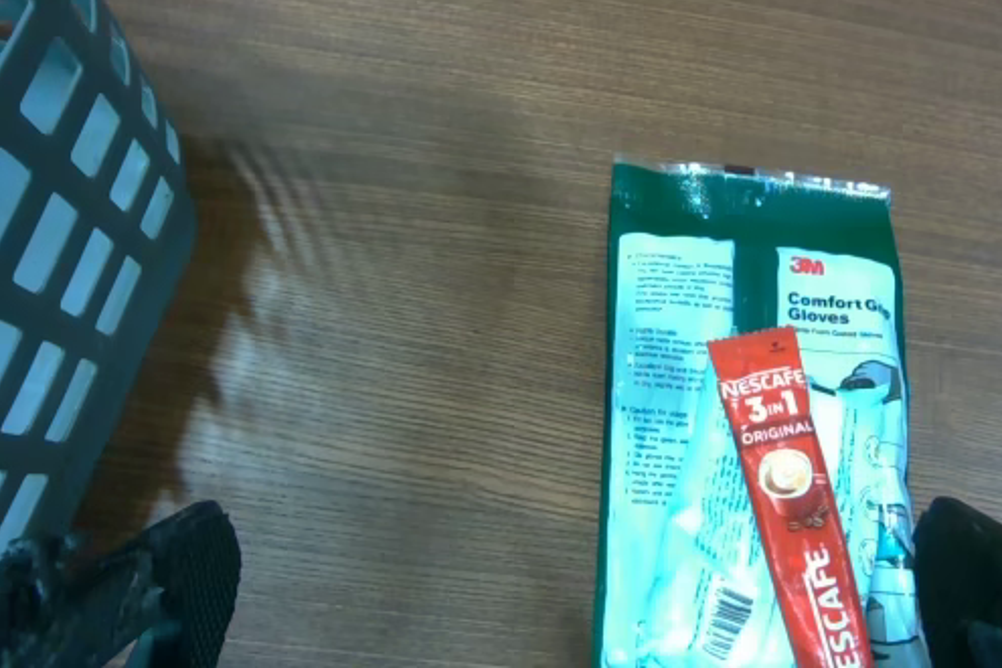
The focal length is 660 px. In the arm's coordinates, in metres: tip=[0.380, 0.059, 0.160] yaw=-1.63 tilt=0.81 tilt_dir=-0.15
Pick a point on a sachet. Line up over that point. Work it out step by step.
Sachet: pixel (792, 486)
Going straight down, the gripper lands at: (535, 542)
Gap right in the image ≈ 0.084 m
Gap up in the image ≈ 0.018 m
Image right, in the arm's axes = (cos(yaw), sin(yaw)) = (cos(-1.63), sin(-1.63)) = (-0.059, -0.998)
Image up, in the arm's axes = (-sin(yaw), cos(yaw)) = (0.998, -0.059)
Move = gap right × image right + gap up × image up = 0.084 × (-0.059, -0.998) + 0.018 × (0.998, -0.059) = (0.013, -0.085) m
Goal = tip + move = (0.380, 0.059) + (0.013, -0.085) = (0.393, -0.026) m
Distance to move = √(0.013² + (-0.085)²) = 0.086 m
Lined up before the move (within 0.02 m)? 0.086 ≥ 0.02, so no
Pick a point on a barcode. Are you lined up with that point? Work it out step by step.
Barcode: pixel (725, 624)
Going straight down, the gripper lands at: (535, 542)
Gap right in the image ≈ 0.064 m
Gap up in the image ≈ -0.026 m
Image right, in the arm's axes = (cos(yaw), sin(yaw)) = (cos(-1.63), sin(-1.63)) = (-0.059, -0.998)
Image up, in the arm's axes = (-sin(yaw), cos(yaw)) = (0.998, -0.059)
Move = gap right × image right + gap up × image up = 0.064 × (-0.059, -0.998) + (-0.026) × (0.998, -0.059) = (-0.030, -0.062) m
Goal = tip + move = (0.380, 0.059) + (-0.030, -0.062) = (0.350, -0.003) m
Distance to move = √((-0.030)² + (-0.062)²) = 0.069 m
Lined up (within 0.02 m)? 0.069 ≥ 0.02, so no
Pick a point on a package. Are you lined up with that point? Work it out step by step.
Package: pixel (741, 345)
Going straight down, the gripper lands at: (535, 542)
Gap right in the image ≈ 0.071 m
Gap up in the image ≈ 0.068 m
Image right, in the arm's axes = (cos(yaw), sin(yaw)) = (cos(-1.63), sin(-1.63)) = (-0.059, -0.998)
Image up, in the arm's axes = (-sin(yaw), cos(yaw)) = (0.998, -0.059)
Move = gap right × image right + gap up × image up = 0.071 × (-0.059, -0.998) + 0.068 × (0.998, -0.059) = (0.064, -0.075) m
Goal = tip + move = (0.380, 0.059) + (0.064, -0.075) = (0.444, -0.016) m
Distance to move = √(0.064² + (-0.075)²) = 0.099 m
Lined up (within 0.02 m)? 0.099 ≥ 0.02, so no
